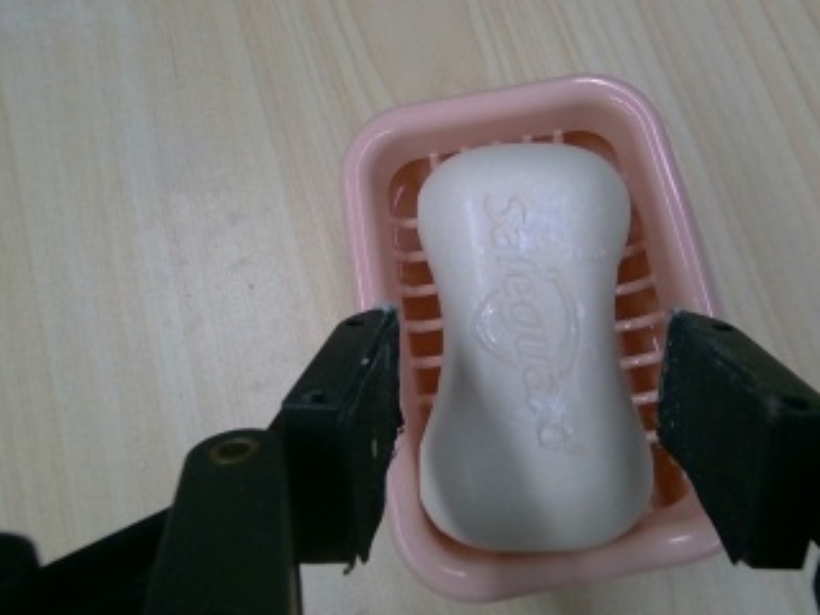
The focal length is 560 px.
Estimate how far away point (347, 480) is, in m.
0.07
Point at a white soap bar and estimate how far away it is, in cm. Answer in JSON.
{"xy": [534, 449], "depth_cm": 11.3}
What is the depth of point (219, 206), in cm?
17.6
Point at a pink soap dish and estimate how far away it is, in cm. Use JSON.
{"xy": [582, 111], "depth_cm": 14.6}
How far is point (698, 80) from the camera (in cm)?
18.1
